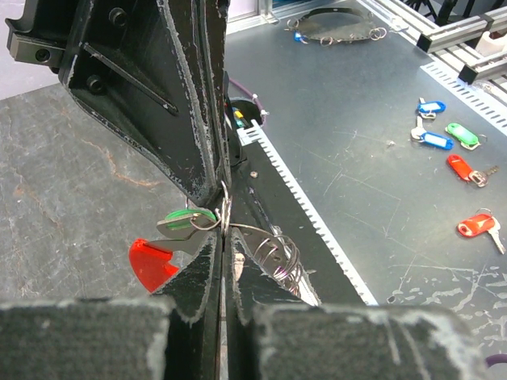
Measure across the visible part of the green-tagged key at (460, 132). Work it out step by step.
Physical size ≈ 5.3 cm
Opposite edges: (451, 123), (476, 147)
Size in pixels = √((476 - 451)² + (147 - 123)²) = 35 px
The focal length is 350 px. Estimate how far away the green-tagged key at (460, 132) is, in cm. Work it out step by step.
Distance = focal length · physical size / size in pixels = 350 · 5.3 / 35 = 53.0 cm
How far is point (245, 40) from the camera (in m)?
0.735
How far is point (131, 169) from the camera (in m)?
0.554
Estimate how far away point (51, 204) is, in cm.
52.4
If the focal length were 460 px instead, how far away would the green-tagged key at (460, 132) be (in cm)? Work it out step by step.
Distance = focal length · physical size / size in pixels = 460 · 5.3 / 35 = 69.7 cm
